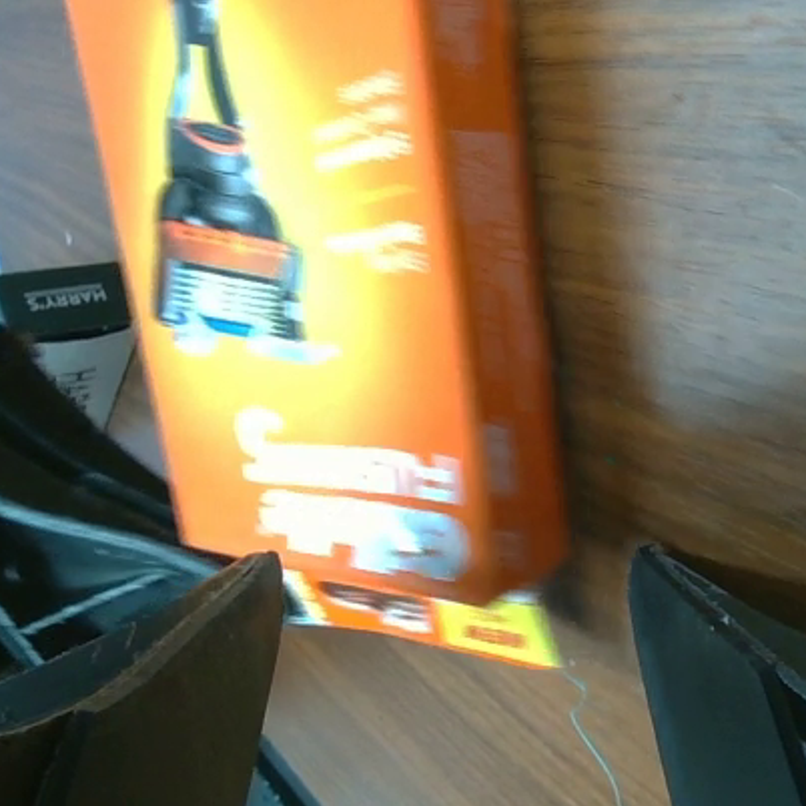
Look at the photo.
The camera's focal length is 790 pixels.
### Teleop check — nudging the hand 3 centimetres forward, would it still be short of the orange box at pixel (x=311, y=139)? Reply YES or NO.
YES

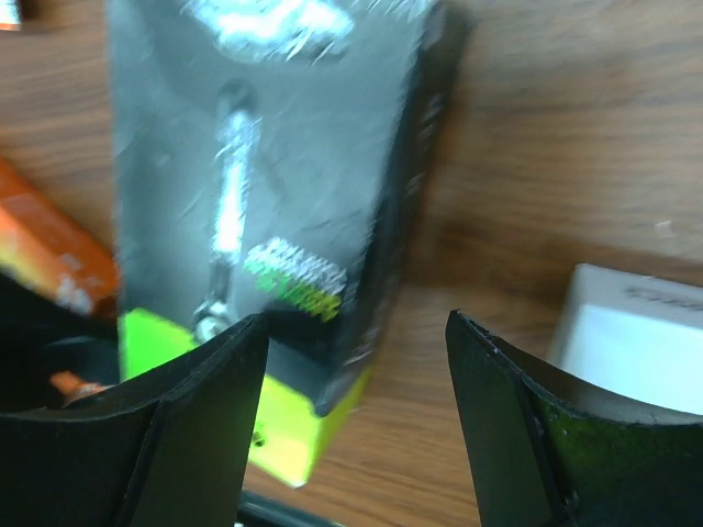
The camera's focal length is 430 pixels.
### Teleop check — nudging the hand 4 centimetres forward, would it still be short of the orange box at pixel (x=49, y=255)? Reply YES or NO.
YES

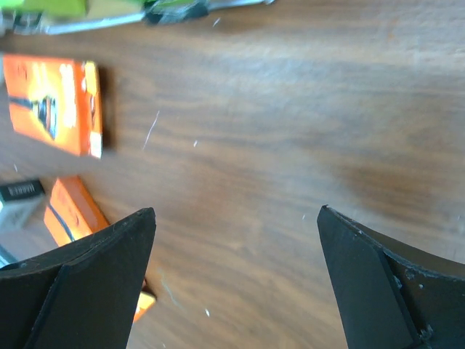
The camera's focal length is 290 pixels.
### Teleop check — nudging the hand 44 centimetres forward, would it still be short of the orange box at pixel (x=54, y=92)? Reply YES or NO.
NO

